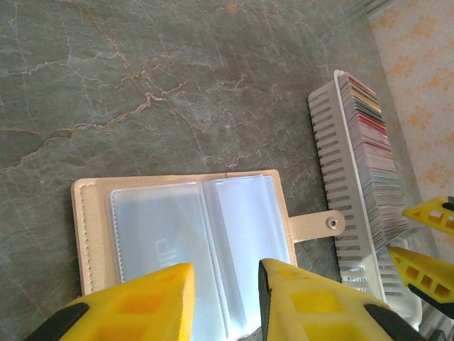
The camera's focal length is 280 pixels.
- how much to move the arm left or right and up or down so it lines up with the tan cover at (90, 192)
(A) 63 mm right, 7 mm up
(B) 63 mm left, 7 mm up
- (B)
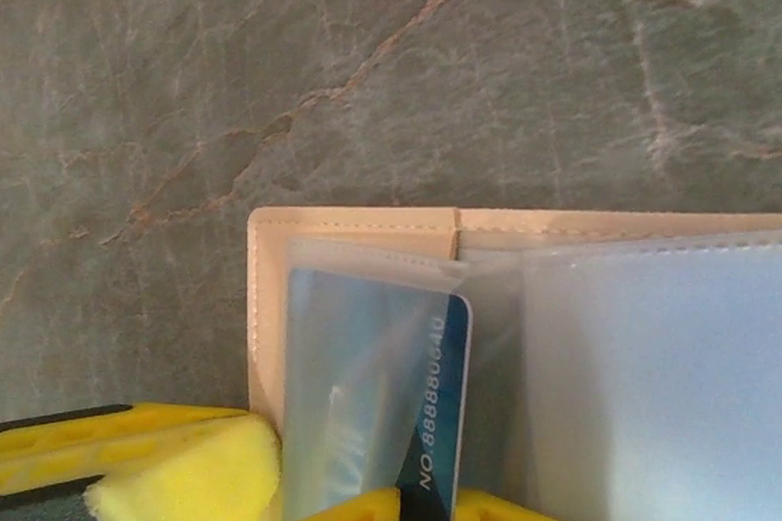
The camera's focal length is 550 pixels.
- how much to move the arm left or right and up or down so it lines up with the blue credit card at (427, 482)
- 0 mm left, 9 mm up
